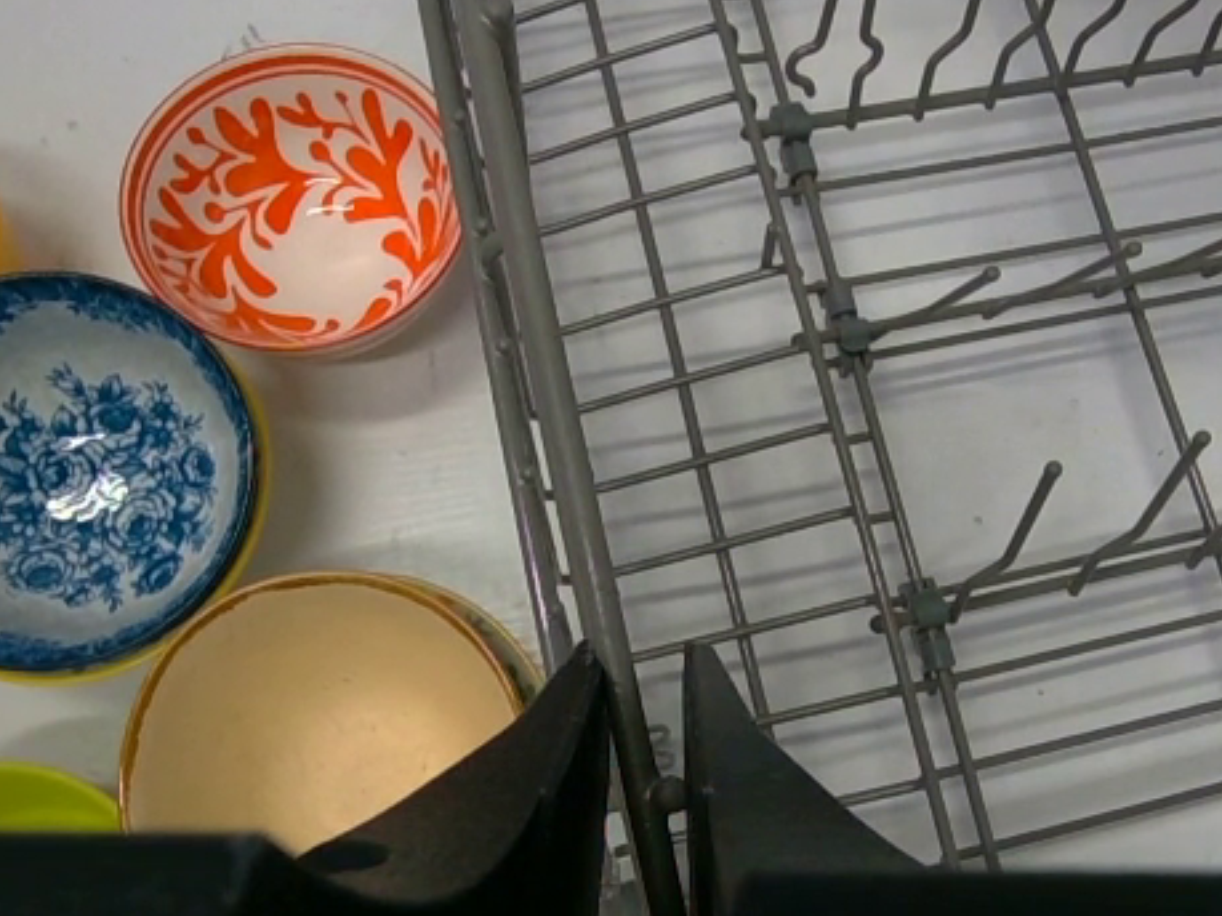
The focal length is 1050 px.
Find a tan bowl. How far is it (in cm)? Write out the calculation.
Pixel: (318, 693)
Edges: (122, 817), (454, 609)
Size in pixels = √((454 - 122)² + (817 - 609)²) = 392 px
True size ≈ 10.7 cm
Depth = focal length · true size / size in pixels = 1050 · 10.7 / 392 = 28.7 cm
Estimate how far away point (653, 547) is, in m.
0.374
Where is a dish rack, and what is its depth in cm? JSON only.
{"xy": [1005, 344], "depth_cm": 40.2}
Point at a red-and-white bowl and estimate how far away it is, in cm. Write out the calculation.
Pixel: (288, 211)
Edges: (290, 46), (290, 350)
Size in pixels = 350 - 46 = 304 px
True size ≈ 10.5 cm
Depth = focal length · true size / size in pixels = 1050 · 10.5 / 304 = 36.3 cm
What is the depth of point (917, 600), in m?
0.366
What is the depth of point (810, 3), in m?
0.430
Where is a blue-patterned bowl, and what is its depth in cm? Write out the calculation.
Pixel: (51, 440)
Edges: (50, 272), (50, 672)
Size in pixels = 672 - 272 = 400 px
True size ≈ 12.2 cm
Depth = focal length · true size / size in pixels = 1050 · 12.2 / 400 = 32.0 cm
